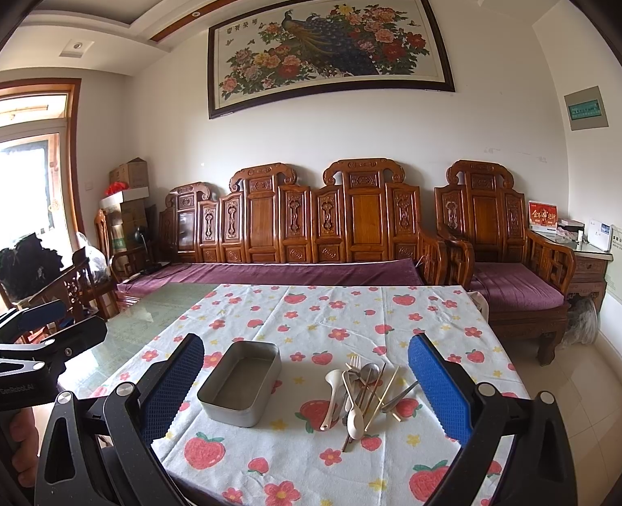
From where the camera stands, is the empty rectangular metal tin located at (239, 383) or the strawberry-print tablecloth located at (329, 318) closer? The empty rectangular metal tin
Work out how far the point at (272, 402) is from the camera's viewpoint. 43 cm
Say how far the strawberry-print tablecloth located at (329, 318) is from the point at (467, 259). 63 cm
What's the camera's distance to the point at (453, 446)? 27 cm
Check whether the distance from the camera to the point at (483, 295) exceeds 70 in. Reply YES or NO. NO
